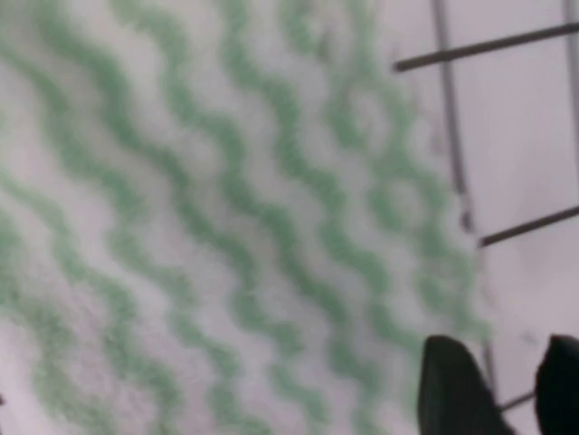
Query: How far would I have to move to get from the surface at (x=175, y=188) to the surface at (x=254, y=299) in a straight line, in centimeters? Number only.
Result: 3
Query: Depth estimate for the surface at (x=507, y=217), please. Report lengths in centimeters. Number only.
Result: 15
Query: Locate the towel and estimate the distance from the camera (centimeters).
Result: (x=227, y=207), 12 centimeters
